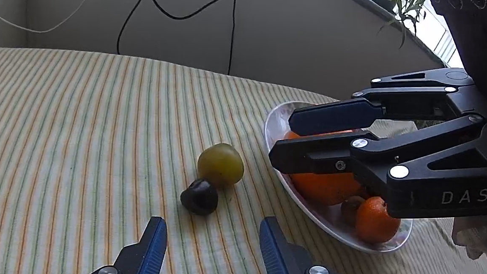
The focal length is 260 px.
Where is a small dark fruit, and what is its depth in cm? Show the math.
Pixel: (200, 198)
Edge pixels: (187, 210), (214, 186)
Size in pixels = √((214 - 187)² + (210 - 186)²) = 36 px
Physical size ≈ 2.4 cm
Distance from the camera = focal length · physical size / size in pixels = 260 · 2.4 / 36 = 17.3 cm
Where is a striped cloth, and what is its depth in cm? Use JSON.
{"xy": [50, 150], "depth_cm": 16.8}
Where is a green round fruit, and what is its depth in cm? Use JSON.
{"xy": [221, 164], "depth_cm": 18.1}
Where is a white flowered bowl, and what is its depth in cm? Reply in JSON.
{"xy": [388, 247], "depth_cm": 15.9}
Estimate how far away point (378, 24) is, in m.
0.466
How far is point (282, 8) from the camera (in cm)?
43.2
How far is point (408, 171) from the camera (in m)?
0.070
